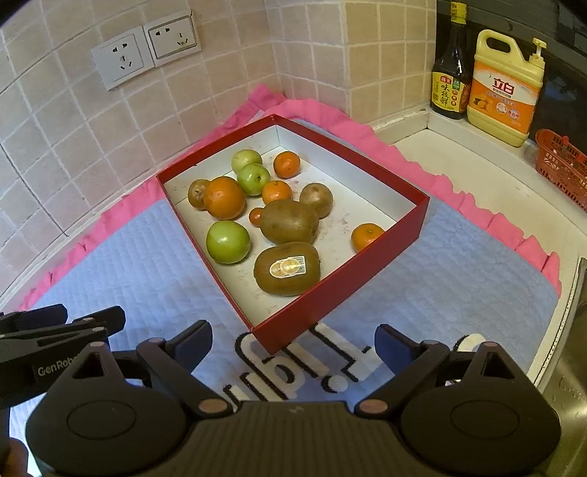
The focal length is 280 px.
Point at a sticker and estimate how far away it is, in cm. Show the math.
Position in the image: (287, 268)
Edges: (268, 270), (305, 264)
Size in the image = √((305 − 268)² + (270 − 264)²) = 37 px
Actual size ≈ 3.4 cm
Distance from the camera = focal length × actual size ÷ size in the image = 280 × 3.4 ÷ 37 = 25.7 cm
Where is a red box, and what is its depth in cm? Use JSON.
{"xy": [331, 297], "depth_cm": 24.8}
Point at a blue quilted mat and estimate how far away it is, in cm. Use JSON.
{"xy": [146, 265], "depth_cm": 33.9}
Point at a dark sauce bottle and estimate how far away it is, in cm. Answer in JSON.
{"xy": [451, 69], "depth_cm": 37.9}
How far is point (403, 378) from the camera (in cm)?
6.6
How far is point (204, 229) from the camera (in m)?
0.360
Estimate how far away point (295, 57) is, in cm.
39.6
